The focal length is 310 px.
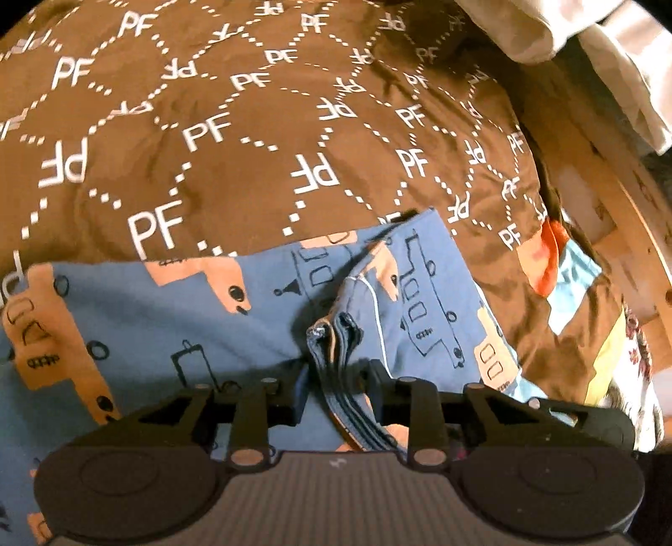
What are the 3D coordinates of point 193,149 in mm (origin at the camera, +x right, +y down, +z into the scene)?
(-88, -85, 160)

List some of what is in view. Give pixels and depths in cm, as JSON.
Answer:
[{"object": "brown blanket", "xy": [252, 139], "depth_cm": 17.2}]

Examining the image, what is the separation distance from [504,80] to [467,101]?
0.398 ft

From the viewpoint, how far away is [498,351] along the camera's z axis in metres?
0.230

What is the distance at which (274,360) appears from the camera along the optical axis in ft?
0.483

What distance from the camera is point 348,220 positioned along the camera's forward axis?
19.2cm

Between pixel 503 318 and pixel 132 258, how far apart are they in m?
0.292

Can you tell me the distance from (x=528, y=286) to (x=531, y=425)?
27.0 cm

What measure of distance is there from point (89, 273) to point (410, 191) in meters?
0.225

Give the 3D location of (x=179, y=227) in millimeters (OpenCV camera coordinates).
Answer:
(-85, -34, 149)

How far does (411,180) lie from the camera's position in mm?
234

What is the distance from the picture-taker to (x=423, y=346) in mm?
183

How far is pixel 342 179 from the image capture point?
0.195 meters

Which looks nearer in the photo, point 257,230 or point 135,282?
point 135,282

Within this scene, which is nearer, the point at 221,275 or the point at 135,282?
the point at 135,282

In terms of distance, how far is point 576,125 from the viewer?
36.1 centimetres

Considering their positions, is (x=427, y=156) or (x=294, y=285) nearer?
(x=294, y=285)

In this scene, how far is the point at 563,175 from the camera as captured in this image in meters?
0.422
